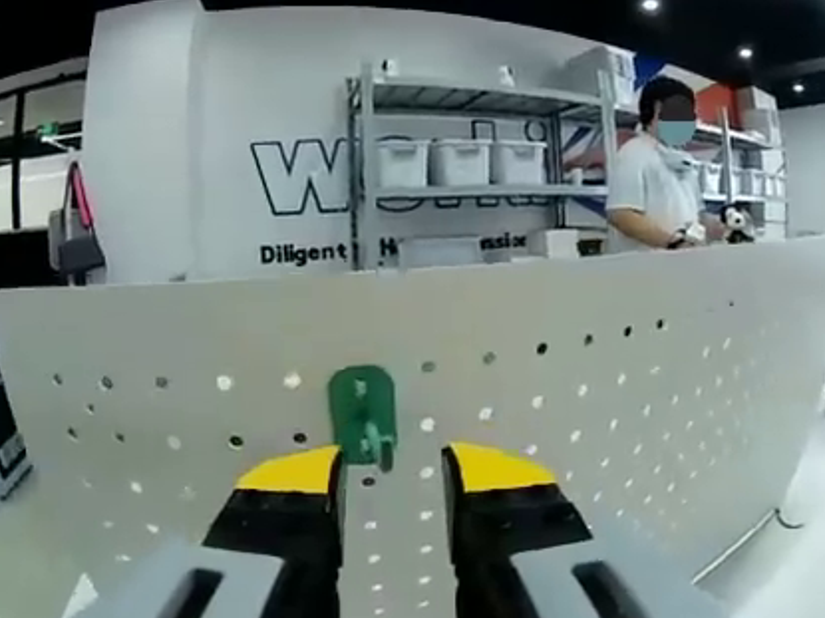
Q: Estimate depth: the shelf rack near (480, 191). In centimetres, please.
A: 214.1 centimetres
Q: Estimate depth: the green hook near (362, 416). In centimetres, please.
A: 15.5 centimetres
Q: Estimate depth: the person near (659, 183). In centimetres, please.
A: 131.4 centimetres
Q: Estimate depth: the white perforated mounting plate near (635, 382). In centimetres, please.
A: 18.4 centimetres
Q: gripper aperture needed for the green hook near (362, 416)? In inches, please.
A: 1.0 inches
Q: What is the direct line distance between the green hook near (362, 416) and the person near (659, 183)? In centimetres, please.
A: 157.9 centimetres
